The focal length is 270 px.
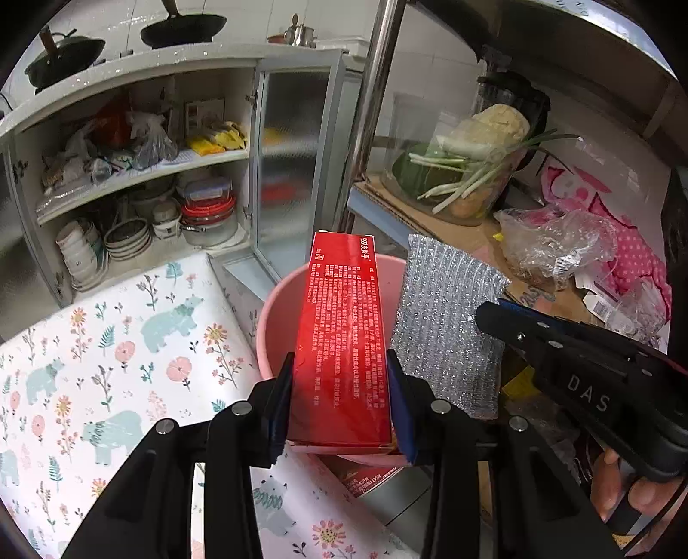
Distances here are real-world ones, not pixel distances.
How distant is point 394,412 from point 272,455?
1.88 inches

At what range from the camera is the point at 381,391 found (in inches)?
4.04

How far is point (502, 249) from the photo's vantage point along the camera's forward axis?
0.947ft

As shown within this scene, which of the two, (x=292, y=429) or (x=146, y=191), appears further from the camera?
(x=146, y=191)

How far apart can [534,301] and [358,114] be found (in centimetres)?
35.2

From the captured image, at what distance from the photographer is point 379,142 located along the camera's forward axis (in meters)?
0.37

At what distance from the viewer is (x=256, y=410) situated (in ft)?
0.26

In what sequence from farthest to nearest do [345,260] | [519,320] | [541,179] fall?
1. [541,179]
2. [345,260]
3. [519,320]

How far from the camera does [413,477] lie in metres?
0.52

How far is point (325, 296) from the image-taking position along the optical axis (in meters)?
0.14

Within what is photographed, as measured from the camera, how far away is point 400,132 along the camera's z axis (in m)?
0.32

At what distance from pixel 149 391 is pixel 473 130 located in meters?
0.44

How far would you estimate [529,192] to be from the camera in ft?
1.52

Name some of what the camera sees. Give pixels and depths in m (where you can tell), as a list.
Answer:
- cloth (447,327): 0.169 m
- floral-print table (108,344)
- pink bucket (275,310): 0.227 m
- long red box (342,336): 0.121 m

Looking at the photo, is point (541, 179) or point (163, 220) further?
point (163, 220)

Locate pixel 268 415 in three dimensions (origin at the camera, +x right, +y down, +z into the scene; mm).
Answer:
(-23, 39, 75)

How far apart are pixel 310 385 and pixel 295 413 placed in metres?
0.01

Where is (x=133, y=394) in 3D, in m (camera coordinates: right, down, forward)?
(-0.162, 0.079, 0.147)
